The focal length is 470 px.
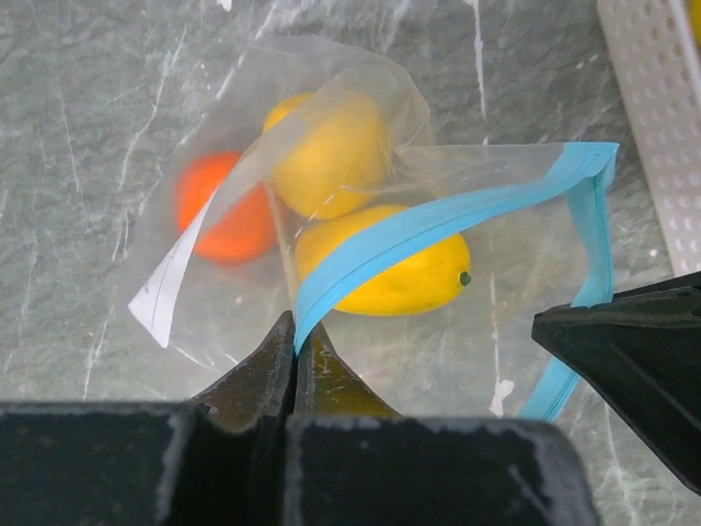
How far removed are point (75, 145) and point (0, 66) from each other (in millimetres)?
84

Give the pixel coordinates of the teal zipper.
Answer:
[431,225]

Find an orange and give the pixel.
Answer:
(226, 214)

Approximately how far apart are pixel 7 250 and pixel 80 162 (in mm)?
95

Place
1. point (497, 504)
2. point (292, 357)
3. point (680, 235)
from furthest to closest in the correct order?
point (680, 235) > point (292, 357) > point (497, 504)

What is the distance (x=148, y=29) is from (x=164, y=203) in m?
0.130

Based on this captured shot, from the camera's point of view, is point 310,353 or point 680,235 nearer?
point 310,353

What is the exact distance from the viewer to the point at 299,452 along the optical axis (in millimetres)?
32

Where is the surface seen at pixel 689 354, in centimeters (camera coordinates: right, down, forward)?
(10.4, 2.8, 15.0)

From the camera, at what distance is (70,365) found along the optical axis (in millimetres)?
370

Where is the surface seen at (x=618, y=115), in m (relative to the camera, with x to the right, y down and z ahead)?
(0.190, -0.105, 0.347)

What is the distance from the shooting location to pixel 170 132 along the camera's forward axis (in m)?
0.352

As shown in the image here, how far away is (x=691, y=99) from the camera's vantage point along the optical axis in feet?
0.893

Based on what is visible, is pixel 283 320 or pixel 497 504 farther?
pixel 283 320

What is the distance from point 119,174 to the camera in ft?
1.165

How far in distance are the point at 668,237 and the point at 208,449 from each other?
38.9cm

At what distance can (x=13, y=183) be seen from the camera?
0.357m

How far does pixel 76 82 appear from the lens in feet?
1.145

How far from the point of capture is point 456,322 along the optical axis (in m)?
0.362
